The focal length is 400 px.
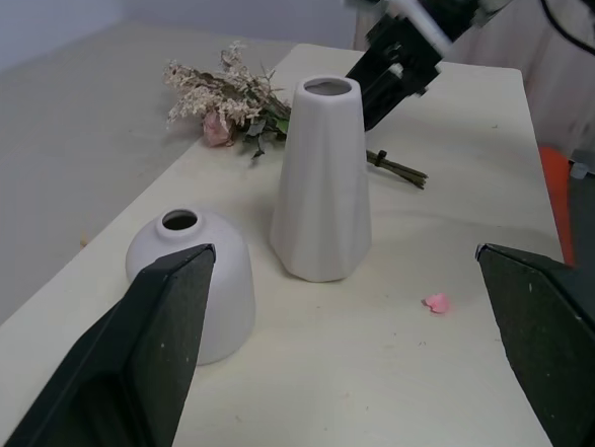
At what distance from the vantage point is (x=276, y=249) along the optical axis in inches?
11.68

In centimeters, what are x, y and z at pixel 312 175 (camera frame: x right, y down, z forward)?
(0.9, -2.9, 25.0)

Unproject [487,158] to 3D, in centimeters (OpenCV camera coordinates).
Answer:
(20.2, -6.9, 42.1)

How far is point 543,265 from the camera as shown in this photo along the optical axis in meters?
0.08

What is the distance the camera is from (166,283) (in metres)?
0.07

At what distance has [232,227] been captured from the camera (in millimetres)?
230

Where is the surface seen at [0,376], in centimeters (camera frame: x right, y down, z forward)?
(-17.6, 9.1, 23.6)

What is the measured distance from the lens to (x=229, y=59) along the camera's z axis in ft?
1.48

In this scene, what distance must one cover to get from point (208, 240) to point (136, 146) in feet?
0.86

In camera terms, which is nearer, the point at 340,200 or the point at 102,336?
the point at 102,336

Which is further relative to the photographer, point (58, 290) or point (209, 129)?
point (209, 129)

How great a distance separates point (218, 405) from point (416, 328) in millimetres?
134

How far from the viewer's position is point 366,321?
0.27 meters

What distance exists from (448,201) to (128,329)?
348 mm

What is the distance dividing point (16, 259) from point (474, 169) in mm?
418

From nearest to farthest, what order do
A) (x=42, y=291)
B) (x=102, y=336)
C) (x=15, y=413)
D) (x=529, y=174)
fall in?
1. (x=102, y=336)
2. (x=15, y=413)
3. (x=42, y=291)
4. (x=529, y=174)

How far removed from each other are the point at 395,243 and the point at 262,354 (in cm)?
14.2

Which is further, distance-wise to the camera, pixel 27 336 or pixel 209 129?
pixel 209 129

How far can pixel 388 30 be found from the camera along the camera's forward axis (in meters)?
0.30

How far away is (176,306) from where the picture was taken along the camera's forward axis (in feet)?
0.25

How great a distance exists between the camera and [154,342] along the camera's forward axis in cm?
6.7

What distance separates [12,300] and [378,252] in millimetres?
270

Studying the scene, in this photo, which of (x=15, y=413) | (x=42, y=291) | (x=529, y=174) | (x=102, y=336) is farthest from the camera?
(x=529, y=174)
